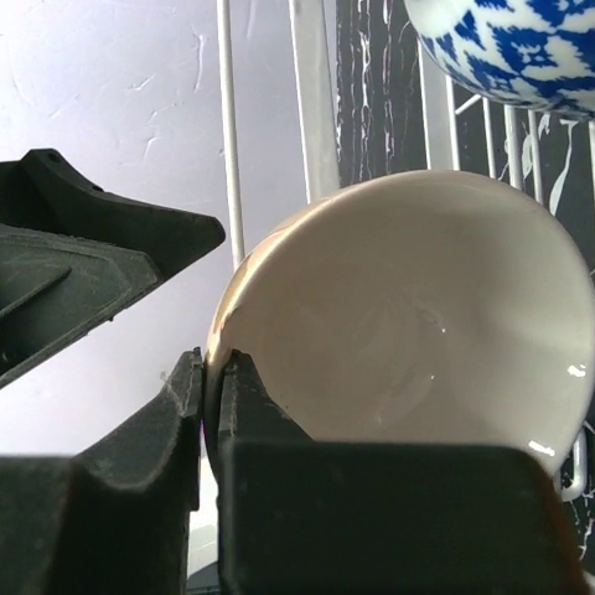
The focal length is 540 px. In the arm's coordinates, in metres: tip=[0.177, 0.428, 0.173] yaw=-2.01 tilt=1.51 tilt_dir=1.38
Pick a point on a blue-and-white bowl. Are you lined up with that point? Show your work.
Blue-and-white bowl: at (575, 58)
Where the gripper would land, going straight down: (535, 344)
Offset right in the image ≈ -0.045 m (measured in the arm's xy plane; from this camera angle, the point appears right of the landing spot)
Offset up in the image ≈ 0.060 m
Image right, in the arm's axes = (cos(yaw), sin(yaw)) = (cos(-2.01), sin(-2.01)) = (-0.425, -0.905)
Image up, in the arm's axes = (-sin(yaw), cos(yaw)) = (0.905, -0.425)
Move = offset right × image right + offset up × image up = -0.045 × (-0.425, -0.905) + 0.060 × (0.905, -0.425) = (0.073, 0.015) m
Goal = tip + move = (0.177, 0.428) + (0.073, 0.015) = (0.250, 0.443) m
Distance to move = √(0.073² + 0.015²) = 0.075 m
Lined up (within 0.02 m)? 0.075 ≥ 0.02, so no
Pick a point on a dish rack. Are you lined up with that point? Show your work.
Dish rack: at (316, 93)
Where the gripper would land, going straight down: (535, 344)
Offset right in the image ≈ -0.122 m
Offset up in the image ≈ -0.020 m (measured in the arm's xy plane; from this camera angle, the point appears above the landing spot)
Image right, in the arm's axes = (cos(yaw), sin(yaw)) = (cos(-2.01), sin(-2.01)) = (-0.425, -0.905)
Image up, in the arm's axes = (-sin(yaw), cos(yaw)) = (0.905, -0.425)
Move = offset right × image right + offset up × image up = -0.122 × (-0.425, -0.905) + (-0.020) × (0.905, -0.425) = (0.034, 0.119) m
Goal = tip + move = (0.177, 0.428) + (0.034, 0.119) = (0.211, 0.547) m
Distance to move = √(0.034² + 0.119²) = 0.124 m
Lined up (within 0.02 m)? 0.124 ≥ 0.02, so no
